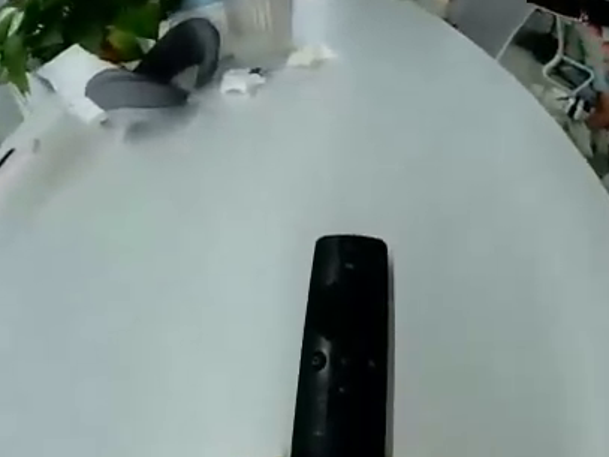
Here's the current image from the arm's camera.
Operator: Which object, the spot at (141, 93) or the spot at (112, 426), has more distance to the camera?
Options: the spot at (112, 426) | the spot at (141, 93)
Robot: the spot at (141, 93)
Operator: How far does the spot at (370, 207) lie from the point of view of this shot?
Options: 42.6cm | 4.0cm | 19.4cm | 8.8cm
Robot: 19.4cm
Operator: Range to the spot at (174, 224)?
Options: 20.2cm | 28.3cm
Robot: 20.2cm
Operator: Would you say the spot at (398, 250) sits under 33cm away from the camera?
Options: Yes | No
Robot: Yes
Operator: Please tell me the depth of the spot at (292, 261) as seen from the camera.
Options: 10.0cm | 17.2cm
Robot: 17.2cm
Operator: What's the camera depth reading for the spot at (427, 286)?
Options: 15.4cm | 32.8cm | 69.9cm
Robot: 15.4cm
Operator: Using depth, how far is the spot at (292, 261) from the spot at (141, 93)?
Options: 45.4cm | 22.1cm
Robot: 22.1cm
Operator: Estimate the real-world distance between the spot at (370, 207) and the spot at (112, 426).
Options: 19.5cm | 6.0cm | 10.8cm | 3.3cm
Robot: 19.5cm
